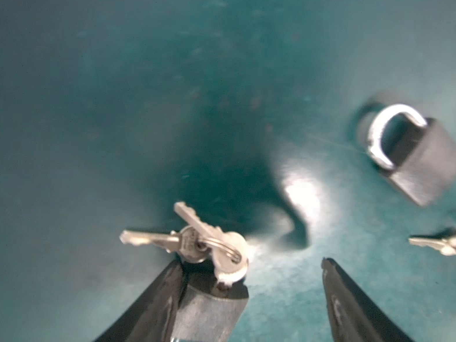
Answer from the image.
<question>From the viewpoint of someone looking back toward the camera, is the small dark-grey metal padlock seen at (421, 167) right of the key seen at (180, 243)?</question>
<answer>no</answer>
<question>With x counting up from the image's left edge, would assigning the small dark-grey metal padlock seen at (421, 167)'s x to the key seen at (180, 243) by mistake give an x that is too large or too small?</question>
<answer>too large</answer>
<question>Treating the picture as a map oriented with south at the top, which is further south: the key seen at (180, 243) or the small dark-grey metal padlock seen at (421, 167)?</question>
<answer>the small dark-grey metal padlock</answer>
